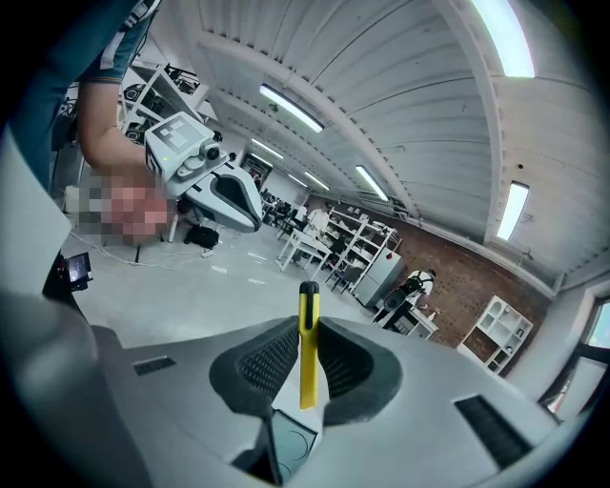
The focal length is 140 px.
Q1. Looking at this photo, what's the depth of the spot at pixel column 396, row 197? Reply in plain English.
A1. In this image, the depth of the spot at pixel column 396, row 197 is roughly 3.89 m.

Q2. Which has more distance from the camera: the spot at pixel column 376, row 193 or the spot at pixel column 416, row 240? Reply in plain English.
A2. As for the spot at pixel column 416, row 240 and the spot at pixel column 376, row 193, the farther away is the spot at pixel column 376, row 193.

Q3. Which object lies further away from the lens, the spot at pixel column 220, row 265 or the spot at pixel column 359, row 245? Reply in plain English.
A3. Between the spot at pixel column 359, row 245 and the spot at pixel column 220, row 265, the one that lies farther from the camera is the spot at pixel column 359, row 245.

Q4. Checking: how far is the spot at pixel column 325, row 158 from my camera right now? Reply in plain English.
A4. The camera's distance to the spot at pixel column 325, row 158 comes out to 4.58 m.

